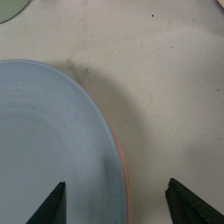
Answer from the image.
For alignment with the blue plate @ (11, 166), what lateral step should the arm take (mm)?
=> 74 to the left
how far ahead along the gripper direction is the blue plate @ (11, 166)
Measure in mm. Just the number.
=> 73
